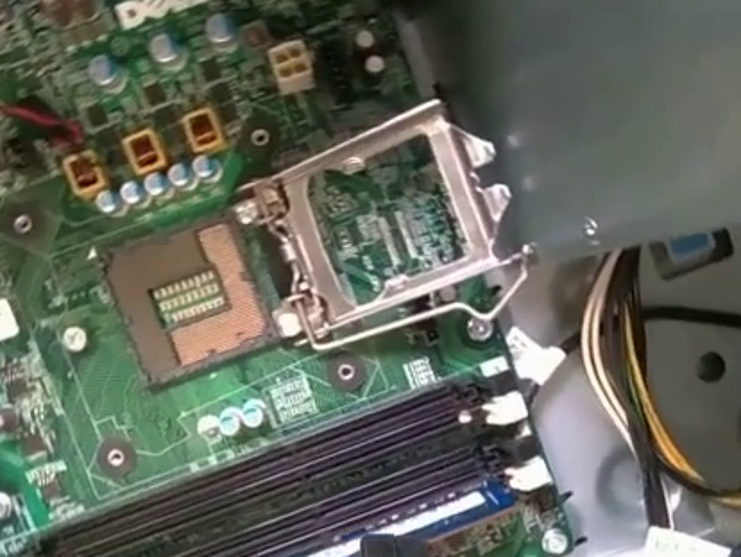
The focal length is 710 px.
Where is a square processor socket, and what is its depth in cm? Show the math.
Location: (187, 298)
Opposite edges: (164, 236), (212, 364)
Size in the image = √((212 − 164)² + (364 − 236)²) = 137 px
Physical size ≈ 4.0 cm
Distance from the camera = focal length × physical size ÷ size in the image = 710 × 4.0 ÷ 137 = 20.7 cm
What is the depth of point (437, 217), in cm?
21.5
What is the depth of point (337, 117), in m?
0.21
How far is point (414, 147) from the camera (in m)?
0.21
